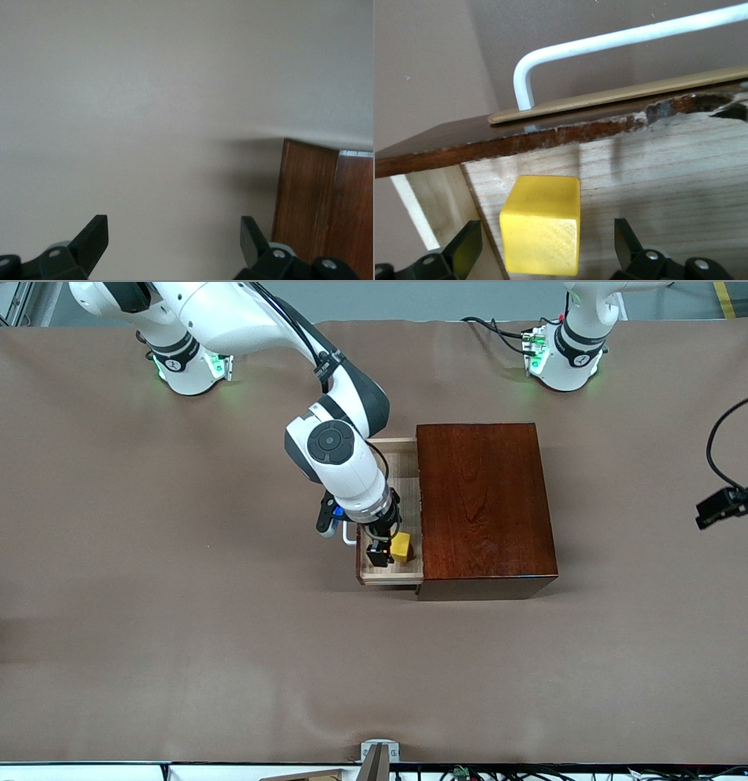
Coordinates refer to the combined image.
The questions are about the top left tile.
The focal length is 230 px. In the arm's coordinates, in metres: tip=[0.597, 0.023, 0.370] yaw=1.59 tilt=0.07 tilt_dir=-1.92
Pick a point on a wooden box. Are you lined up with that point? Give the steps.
Wooden box: at (318, 204)
Going straight down, the gripper lands at: (193, 158)
Error right in the image ~ 0.202 m
Error up in the image ~ -0.054 m
Image right, in the arm's axes = (cos(yaw), sin(yaw)) = (cos(1.59), sin(1.59)) = (-0.019, 1.000)
Image up, in the arm's axes = (-sin(yaw), cos(yaw)) = (-1.000, -0.019)
Move = error right * image right + error up * image up = 0.202 * (-0.019, 1.000) + (-0.054) * (-1.000, -0.019) = (0.050, 0.203) m
New position = tip + move = (0.597, 0.023) + (0.050, 0.203) = (0.647, 0.226) m
Length of the move = sqrt(0.050**2 + 0.203**2) = 0.209 m
Lined up (within 0.02 m)? 0.209 >= 0.02, so no
